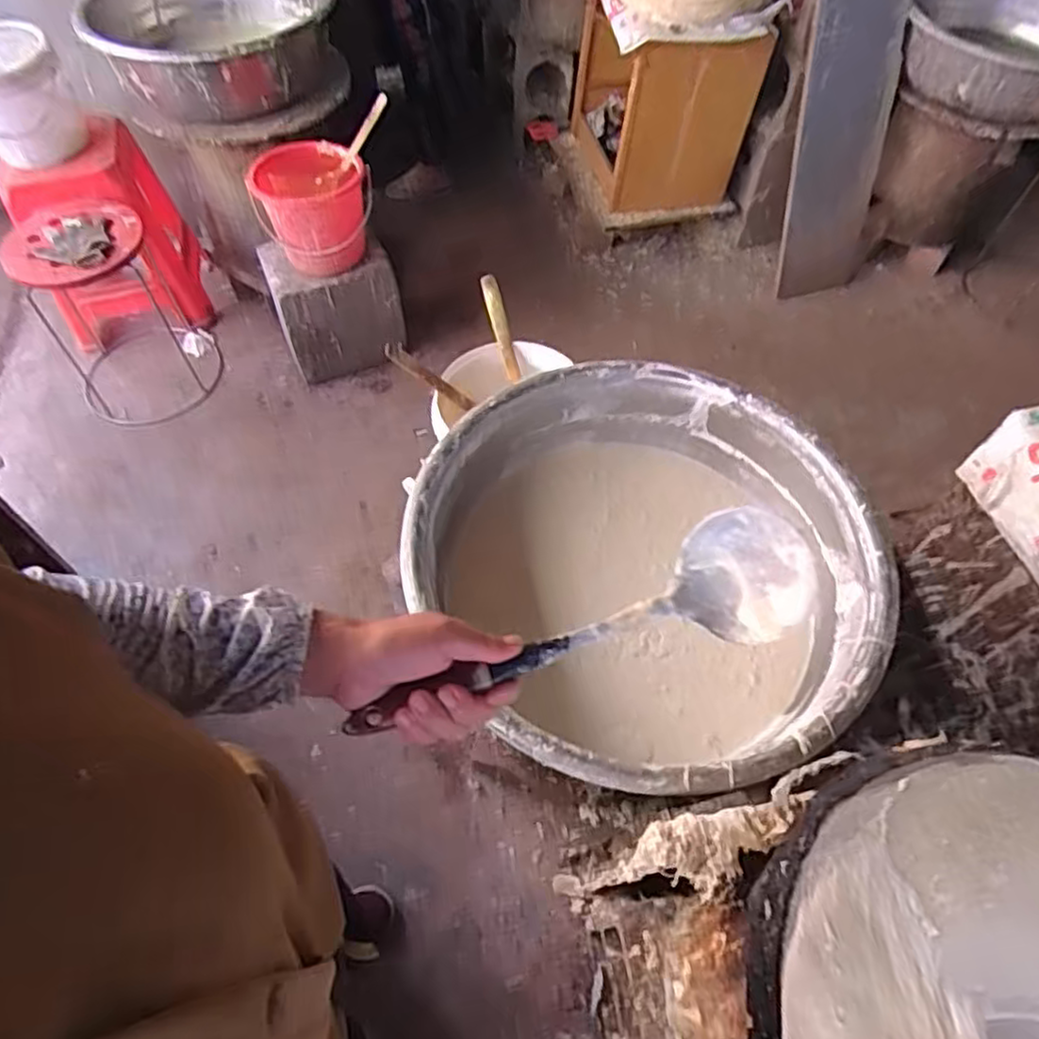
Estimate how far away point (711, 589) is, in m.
0.45
